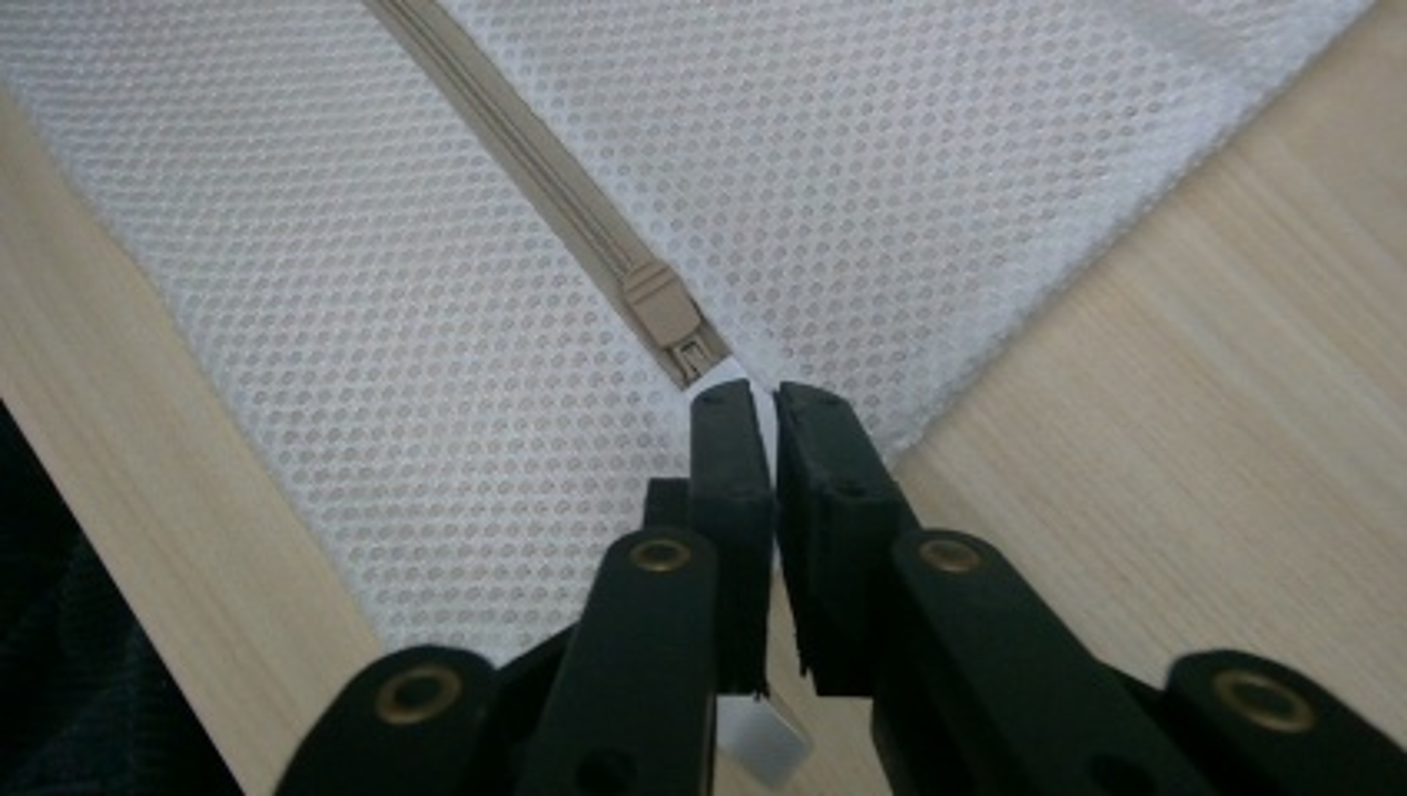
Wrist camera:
What does the zipper slider located at (662, 306) measure lengthwise? -> 2.6 centimetres.
